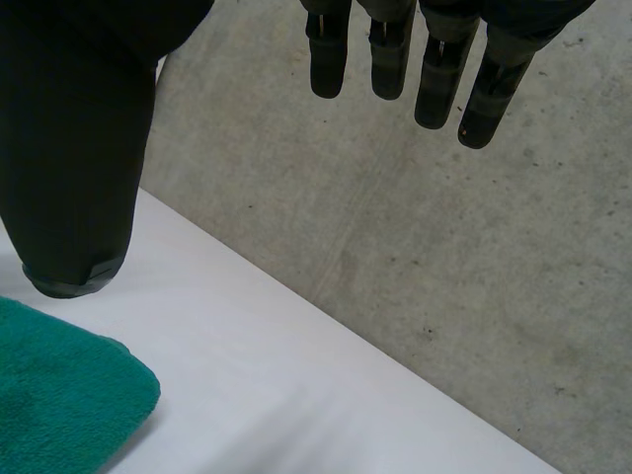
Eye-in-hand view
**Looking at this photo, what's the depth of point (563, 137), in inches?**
Close to 22.6 inches.

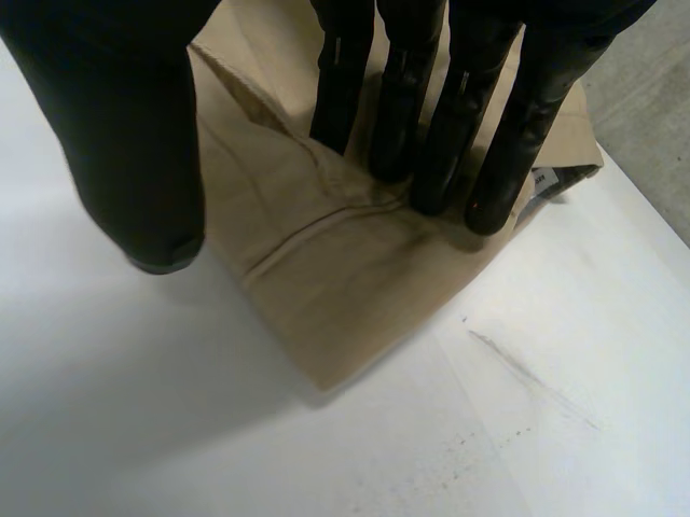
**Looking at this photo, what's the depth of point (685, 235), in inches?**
Close to 21.2 inches.

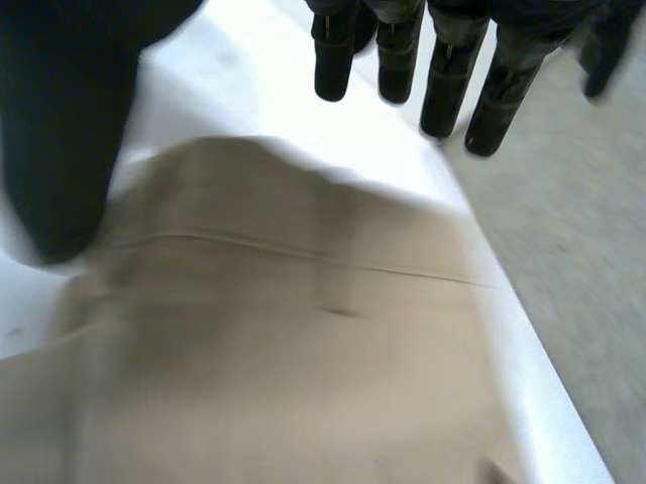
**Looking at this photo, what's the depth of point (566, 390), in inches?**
Close to 23.2 inches.

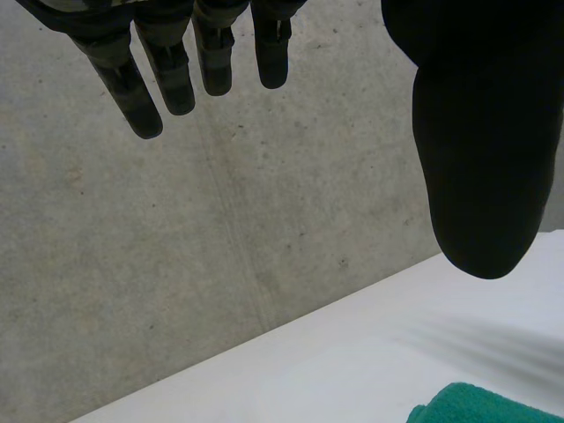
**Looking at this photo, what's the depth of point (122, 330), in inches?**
Close to 24.8 inches.

